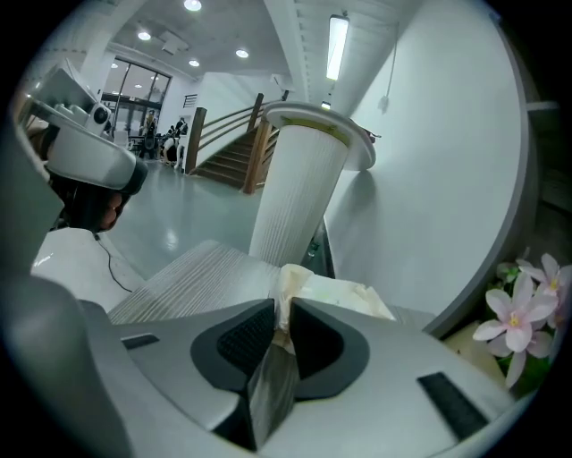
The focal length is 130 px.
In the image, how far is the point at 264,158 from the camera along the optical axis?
85.74 inches

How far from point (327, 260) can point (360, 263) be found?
43.4 centimetres

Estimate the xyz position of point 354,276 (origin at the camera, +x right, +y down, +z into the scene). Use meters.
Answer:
(0.324, 0.234, 0.574)

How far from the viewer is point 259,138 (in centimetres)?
173.2

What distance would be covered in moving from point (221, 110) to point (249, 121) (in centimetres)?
130.2

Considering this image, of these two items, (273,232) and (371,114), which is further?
(371,114)

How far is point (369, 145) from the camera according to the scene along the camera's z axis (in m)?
0.394

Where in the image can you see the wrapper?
(336,296)

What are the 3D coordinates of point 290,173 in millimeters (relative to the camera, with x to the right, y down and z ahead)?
(17, -182, 429)

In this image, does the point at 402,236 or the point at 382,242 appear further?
the point at 382,242

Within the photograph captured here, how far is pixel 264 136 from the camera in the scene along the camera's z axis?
173.0 centimetres

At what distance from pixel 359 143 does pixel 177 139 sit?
3485mm

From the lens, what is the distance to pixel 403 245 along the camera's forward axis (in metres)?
0.347

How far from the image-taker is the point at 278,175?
45.6 cm

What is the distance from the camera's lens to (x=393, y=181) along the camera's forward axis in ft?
1.610

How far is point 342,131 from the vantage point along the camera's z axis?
0.344 meters

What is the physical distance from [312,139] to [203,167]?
2.744 meters

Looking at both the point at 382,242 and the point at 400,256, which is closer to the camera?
the point at 400,256
